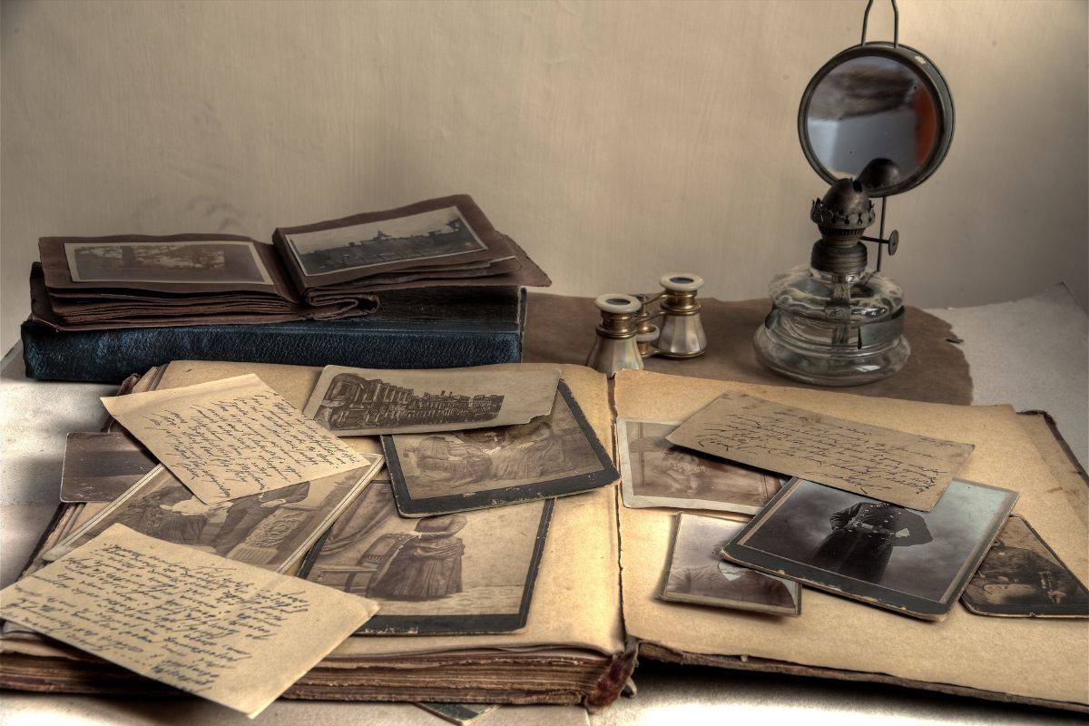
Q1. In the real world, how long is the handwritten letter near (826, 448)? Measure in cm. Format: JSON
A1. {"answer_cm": 13.6}

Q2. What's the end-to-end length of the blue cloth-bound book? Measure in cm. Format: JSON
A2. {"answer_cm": 27.3}

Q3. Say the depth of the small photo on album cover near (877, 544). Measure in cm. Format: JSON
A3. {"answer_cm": 70.7}

